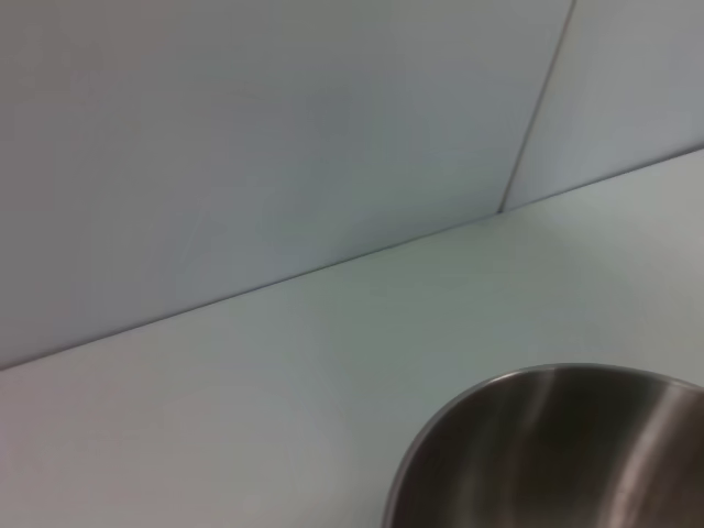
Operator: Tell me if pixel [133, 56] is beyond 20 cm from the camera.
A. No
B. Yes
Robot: B. Yes
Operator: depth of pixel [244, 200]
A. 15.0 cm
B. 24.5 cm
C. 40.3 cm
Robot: C. 40.3 cm
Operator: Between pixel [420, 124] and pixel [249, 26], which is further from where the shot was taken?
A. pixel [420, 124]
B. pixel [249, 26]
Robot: A. pixel [420, 124]
